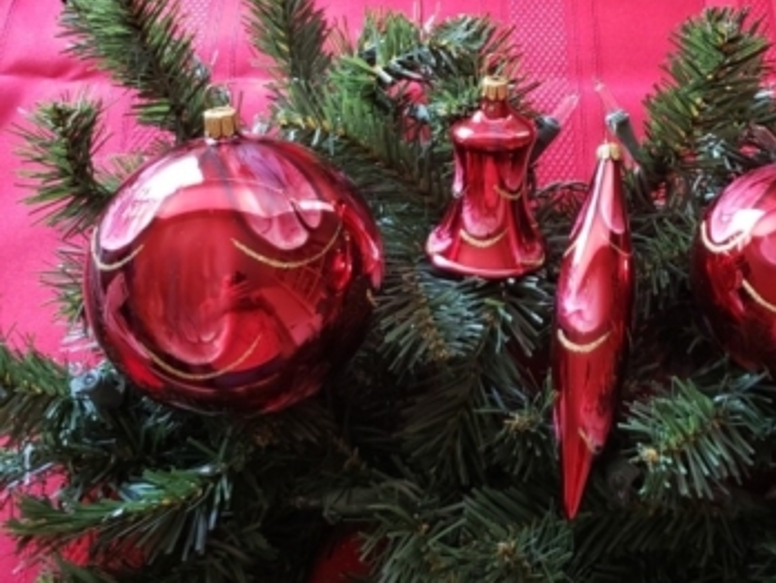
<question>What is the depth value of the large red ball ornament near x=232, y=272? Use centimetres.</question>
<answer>58.1</answer>
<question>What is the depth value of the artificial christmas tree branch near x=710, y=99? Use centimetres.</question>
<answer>64.4</answer>
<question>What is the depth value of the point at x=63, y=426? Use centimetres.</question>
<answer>63.7</answer>
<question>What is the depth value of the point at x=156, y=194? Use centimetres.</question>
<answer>59.2</answer>
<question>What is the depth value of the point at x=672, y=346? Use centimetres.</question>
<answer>66.4</answer>
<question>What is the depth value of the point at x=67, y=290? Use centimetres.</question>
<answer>68.0</answer>
